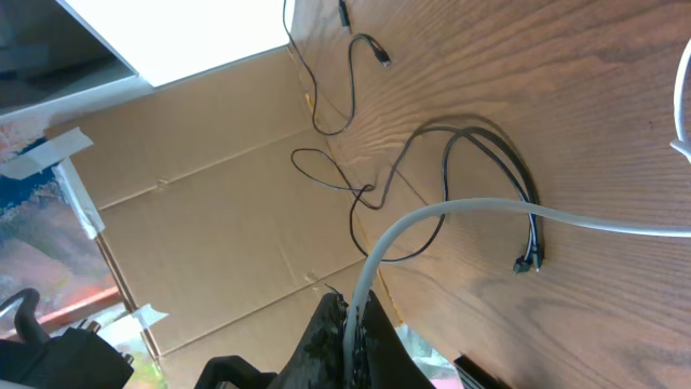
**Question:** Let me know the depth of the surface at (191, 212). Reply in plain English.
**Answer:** 85.8 cm from the camera.

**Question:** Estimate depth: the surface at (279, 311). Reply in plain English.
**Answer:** Looks like 90.6 cm.

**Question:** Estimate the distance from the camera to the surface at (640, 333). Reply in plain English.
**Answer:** I'd estimate 25.0 cm.

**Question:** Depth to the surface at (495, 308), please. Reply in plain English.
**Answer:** Approximately 43.8 cm.

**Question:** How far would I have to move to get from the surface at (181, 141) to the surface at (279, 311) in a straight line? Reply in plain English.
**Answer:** Around 49.3 cm.

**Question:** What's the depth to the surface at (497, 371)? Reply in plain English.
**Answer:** About 50.8 cm from the camera.

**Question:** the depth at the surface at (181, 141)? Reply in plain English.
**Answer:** That's 85.3 cm.

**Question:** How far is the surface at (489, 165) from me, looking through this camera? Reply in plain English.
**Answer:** Looks like 33.5 cm.

